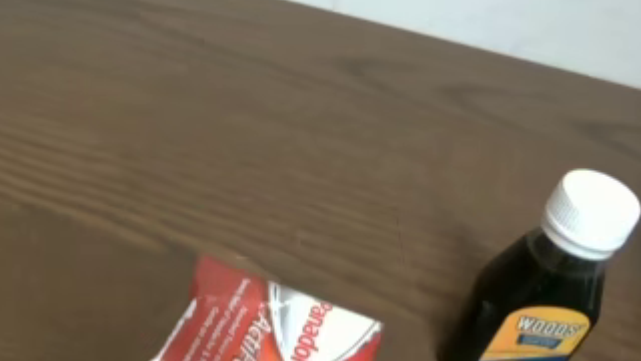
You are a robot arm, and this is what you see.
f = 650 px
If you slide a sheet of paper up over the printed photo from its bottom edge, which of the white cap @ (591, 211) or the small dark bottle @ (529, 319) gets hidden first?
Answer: The small dark bottle
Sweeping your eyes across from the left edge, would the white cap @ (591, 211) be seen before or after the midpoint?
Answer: After
